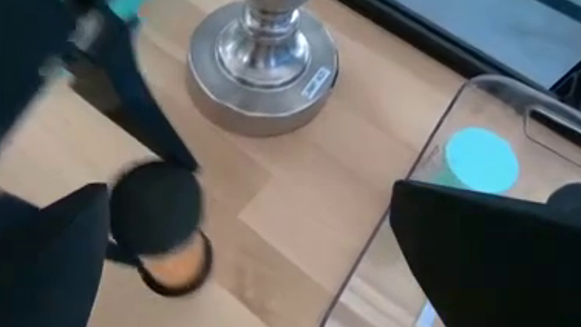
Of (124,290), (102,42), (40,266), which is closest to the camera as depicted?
(40,266)

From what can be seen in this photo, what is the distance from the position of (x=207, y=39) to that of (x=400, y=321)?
0.264 metres

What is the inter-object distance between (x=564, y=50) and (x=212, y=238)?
1.620 metres

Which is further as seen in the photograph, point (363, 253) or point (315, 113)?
point (315, 113)

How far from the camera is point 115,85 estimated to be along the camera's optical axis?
0.660ft

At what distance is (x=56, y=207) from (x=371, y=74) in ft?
1.354

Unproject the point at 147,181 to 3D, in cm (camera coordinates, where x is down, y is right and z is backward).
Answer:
(0.8, -6.6, -22.7)

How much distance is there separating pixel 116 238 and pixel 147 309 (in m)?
0.156

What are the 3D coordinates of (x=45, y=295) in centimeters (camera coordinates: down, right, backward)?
(2.0, -3.7, -7.2)

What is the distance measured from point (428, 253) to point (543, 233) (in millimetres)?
25

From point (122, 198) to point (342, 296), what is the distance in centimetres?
21.0

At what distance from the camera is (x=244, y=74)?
40.1 centimetres

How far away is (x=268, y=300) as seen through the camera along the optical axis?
14.66 inches

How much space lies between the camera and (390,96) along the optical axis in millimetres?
465

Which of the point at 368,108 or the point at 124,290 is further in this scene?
the point at 368,108

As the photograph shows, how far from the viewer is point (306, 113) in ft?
1.369

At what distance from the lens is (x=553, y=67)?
1629mm

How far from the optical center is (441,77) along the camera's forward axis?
0.482 meters

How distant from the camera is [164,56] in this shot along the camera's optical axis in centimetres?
44.4

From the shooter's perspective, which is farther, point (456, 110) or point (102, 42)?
point (456, 110)

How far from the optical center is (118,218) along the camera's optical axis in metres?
0.219

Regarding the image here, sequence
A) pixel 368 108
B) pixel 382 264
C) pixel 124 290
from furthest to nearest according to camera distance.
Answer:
pixel 368 108
pixel 382 264
pixel 124 290

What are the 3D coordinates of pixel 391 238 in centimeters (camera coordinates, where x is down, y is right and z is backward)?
(5.6, 7.5, -40.7)
